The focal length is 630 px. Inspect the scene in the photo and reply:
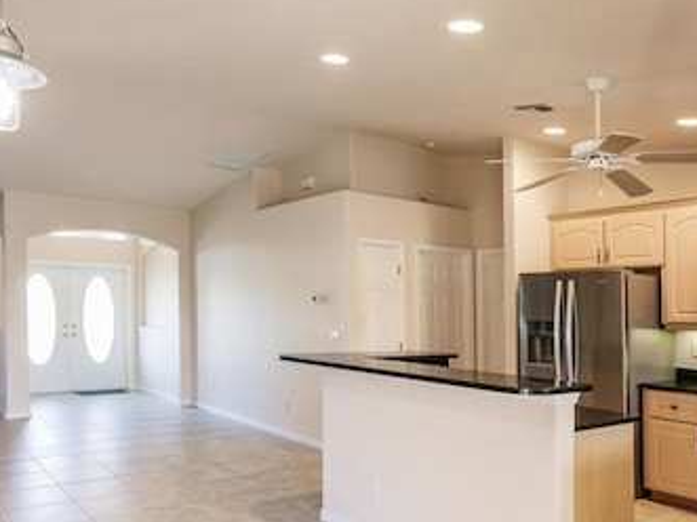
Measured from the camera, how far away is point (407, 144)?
22.4 ft

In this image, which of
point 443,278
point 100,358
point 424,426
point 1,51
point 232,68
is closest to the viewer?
point 1,51

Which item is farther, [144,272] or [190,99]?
[144,272]

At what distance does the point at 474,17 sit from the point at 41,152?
16.7 ft

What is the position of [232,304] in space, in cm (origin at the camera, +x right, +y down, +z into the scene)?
(-150, 57, 786)

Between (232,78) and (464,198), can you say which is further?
(464,198)

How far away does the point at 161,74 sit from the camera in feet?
15.6

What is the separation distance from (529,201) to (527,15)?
269 centimetres

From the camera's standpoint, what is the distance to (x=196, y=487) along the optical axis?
15.5 feet

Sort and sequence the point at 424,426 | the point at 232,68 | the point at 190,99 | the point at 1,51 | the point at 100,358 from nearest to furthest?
1. the point at 1,51
2. the point at 424,426
3. the point at 232,68
4. the point at 190,99
5. the point at 100,358

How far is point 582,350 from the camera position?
503cm

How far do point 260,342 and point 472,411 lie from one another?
4467 mm

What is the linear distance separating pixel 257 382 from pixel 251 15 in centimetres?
461

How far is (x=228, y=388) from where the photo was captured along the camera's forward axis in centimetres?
787

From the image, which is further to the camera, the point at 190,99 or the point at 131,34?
the point at 190,99

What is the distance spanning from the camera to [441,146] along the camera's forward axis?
6722mm

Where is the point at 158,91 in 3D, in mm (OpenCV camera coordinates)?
(-1707, -1490, 5630)

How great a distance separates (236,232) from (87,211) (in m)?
2.13

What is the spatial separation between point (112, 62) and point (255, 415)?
170 inches

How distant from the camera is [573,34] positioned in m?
3.59

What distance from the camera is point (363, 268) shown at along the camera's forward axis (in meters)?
6.28

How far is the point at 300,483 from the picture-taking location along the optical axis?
16.2 feet

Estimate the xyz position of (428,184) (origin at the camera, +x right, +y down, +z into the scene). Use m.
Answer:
(0.84, -0.81, 7.12)
